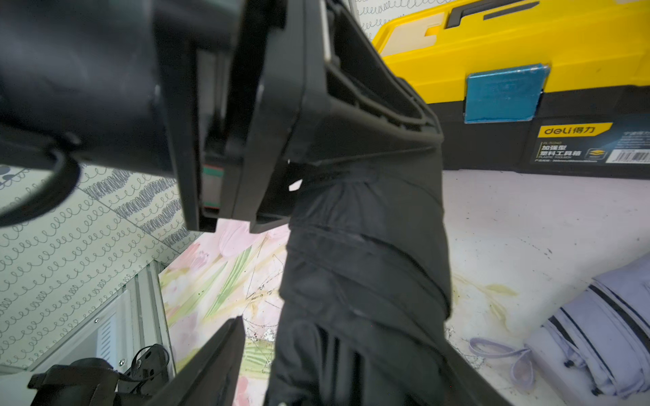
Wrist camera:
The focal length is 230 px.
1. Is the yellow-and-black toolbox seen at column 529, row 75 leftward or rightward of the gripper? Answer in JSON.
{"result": "right"}
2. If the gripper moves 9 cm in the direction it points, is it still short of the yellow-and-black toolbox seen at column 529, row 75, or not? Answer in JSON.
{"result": true}
